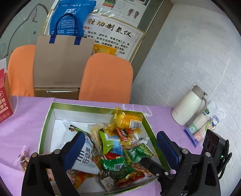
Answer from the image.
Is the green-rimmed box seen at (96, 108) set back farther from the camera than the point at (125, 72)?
no
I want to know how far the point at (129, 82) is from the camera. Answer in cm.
approximately 66.3 centimeters
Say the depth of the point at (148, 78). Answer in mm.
approximately 879 millimeters
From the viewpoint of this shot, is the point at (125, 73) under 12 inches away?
no
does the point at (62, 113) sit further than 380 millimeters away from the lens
no
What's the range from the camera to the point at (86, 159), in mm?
approximately 115 millimeters
